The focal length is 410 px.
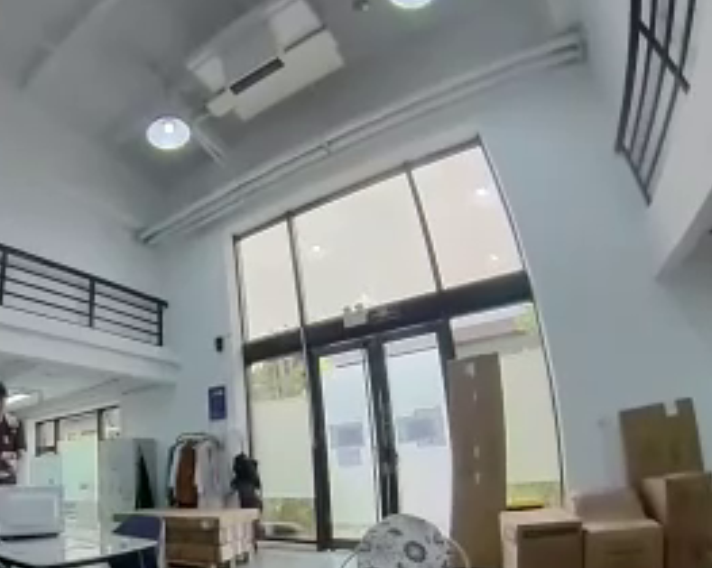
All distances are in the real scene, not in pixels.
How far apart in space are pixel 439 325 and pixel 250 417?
2.39m

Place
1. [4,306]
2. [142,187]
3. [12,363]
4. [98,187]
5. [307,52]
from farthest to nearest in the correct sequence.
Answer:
1. [142,187]
2. [98,187]
3. [307,52]
4. [12,363]
5. [4,306]

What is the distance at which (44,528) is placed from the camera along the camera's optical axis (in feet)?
3.93

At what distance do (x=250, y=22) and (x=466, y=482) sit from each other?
15.153 feet

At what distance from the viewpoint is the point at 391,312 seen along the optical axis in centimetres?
465.0

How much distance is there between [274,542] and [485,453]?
2470mm

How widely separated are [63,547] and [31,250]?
3988mm

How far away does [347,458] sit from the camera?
4.25 metres

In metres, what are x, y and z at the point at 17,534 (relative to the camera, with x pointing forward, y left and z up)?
(1.096, 1.365, -1.041)

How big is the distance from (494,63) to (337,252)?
2.63 metres

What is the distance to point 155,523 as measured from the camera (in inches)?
58.55

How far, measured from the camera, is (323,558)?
140.31 inches

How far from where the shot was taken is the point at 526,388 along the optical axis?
12.982ft

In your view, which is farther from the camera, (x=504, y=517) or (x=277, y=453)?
(x=277, y=453)

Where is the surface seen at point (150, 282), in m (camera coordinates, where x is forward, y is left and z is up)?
(5.287, 2.786, 0.117)

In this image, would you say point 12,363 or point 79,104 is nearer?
point 12,363

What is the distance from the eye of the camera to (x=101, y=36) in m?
3.87

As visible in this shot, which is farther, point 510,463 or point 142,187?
point 142,187

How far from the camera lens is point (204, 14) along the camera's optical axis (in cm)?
418.6

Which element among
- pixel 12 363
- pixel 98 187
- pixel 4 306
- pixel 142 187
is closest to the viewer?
pixel 4 306

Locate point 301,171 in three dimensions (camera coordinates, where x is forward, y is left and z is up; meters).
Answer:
(5.220, 0.604, 1.386)

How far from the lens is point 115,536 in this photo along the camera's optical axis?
4.403ft

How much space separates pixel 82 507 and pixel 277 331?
13.067ft
